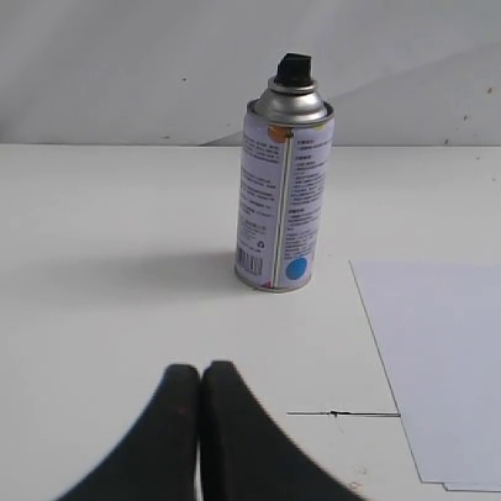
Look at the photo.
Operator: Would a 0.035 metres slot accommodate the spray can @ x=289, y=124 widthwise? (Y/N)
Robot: N
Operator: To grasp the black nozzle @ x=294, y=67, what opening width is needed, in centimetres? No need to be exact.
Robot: 2 centimetres
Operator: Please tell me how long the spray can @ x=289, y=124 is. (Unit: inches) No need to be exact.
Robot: 6 inches
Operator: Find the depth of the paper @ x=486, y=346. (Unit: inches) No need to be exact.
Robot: 16 inches
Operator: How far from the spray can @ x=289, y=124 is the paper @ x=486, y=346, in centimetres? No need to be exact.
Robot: 20 centimetres
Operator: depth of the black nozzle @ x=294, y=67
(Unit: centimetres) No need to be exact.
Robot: 39 centimetres
